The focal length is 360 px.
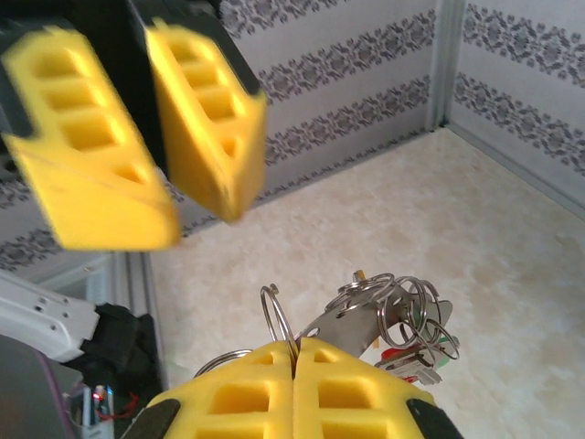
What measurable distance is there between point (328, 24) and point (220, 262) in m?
0.476

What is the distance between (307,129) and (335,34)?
0.624 ft

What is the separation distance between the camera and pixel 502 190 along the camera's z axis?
25.97 inches

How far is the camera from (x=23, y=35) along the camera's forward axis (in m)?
0.095

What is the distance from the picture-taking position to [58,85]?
0.088m

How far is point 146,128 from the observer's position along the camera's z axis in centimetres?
14.1

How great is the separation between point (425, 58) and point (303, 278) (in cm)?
54.3

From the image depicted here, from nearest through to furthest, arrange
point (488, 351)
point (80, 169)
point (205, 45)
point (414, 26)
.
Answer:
point (80, 169) → point (205, 45) → point (488, 351) → point (414, 26)

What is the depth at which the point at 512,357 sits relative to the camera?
46.5cm

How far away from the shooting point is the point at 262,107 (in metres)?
0.107

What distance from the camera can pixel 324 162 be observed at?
2.765ft

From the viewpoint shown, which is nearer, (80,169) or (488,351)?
(80,169)

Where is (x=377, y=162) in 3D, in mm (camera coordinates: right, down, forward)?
(185, -133, 781)

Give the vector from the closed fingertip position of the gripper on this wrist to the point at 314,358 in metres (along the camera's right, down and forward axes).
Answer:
(0.004, -0.005, -0.012)

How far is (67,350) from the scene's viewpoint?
1.338 ft

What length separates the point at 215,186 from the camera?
0.326 ft

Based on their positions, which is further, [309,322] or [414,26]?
[414,26]

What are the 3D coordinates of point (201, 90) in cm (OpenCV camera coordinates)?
(-2.7, -3.9, 10.4)

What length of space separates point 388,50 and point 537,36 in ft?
0.830

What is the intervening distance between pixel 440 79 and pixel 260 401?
0.874 m

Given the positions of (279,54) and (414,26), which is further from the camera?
(414,26)

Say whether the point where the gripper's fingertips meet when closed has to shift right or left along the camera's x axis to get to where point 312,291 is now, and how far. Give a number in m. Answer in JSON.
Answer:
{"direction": "right", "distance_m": 0.031}

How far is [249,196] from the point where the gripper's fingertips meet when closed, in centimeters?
4.5

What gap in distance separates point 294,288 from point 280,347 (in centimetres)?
52.4

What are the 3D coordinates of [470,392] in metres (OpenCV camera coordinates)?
(0.223, 0.212, 0.447)

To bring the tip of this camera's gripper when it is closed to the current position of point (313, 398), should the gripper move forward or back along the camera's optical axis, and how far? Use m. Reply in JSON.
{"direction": "back", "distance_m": 0.029}

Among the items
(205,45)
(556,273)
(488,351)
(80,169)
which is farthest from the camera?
(556,273)
